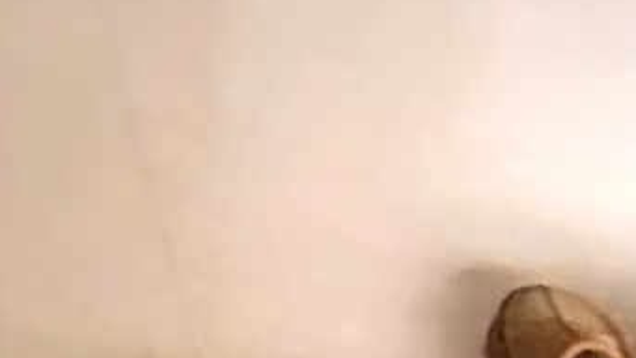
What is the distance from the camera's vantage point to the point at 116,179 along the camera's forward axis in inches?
57.49

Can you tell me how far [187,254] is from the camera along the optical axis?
1.356 m

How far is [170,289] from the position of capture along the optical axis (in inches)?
52.88

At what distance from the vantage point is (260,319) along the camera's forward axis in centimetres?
137.5

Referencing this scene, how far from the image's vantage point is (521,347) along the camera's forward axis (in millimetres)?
1230

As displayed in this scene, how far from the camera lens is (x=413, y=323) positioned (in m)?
1.393
